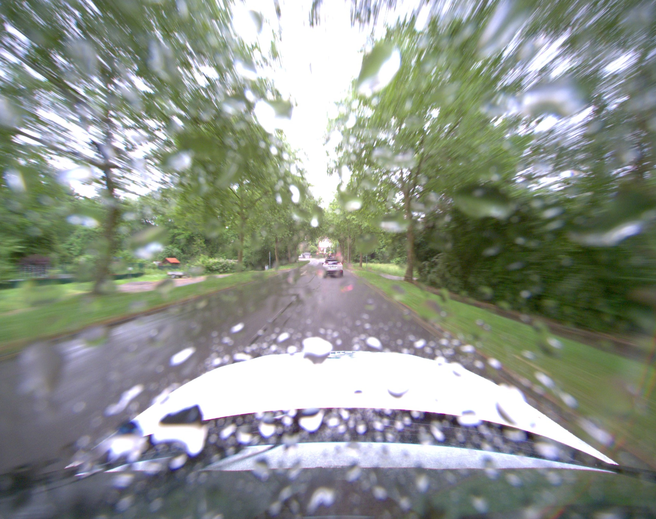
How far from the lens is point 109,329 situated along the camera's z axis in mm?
6014

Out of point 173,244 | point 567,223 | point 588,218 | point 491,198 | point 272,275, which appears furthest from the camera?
point 173,244

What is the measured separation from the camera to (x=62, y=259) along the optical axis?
3360 cm

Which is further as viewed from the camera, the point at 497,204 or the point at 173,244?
the point at 173,244

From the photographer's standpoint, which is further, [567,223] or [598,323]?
[567,223]

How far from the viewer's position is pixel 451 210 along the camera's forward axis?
16625 mm

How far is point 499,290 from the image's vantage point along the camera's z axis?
14279 millimetres

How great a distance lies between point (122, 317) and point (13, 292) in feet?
65.7

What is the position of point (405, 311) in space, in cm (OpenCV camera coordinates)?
(210, 150, 707)

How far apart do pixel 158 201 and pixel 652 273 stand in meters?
23.0

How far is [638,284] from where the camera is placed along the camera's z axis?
8414 millimetres

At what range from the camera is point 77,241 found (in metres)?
53.0

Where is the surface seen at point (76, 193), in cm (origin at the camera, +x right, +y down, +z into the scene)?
(-1328, -329, 1271)

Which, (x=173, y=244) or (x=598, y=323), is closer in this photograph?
(x=598, y=323)

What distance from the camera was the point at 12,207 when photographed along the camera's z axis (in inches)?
1088

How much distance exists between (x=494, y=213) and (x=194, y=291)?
15476mm

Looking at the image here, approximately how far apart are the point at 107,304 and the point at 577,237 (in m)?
17.7

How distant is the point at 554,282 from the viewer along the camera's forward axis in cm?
1043

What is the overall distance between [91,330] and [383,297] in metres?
8.45

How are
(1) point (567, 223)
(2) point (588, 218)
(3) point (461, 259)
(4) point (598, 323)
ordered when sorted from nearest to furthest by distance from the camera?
(4) point (598, 323), (2) point (588, 218), (1) point (567, 223), (3) point (461, 259)

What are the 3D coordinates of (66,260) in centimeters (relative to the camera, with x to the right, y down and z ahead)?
(-3732, 33, 3438)

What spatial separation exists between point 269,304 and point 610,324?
1281 centimetres

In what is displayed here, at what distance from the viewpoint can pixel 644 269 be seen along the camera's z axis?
7.98m
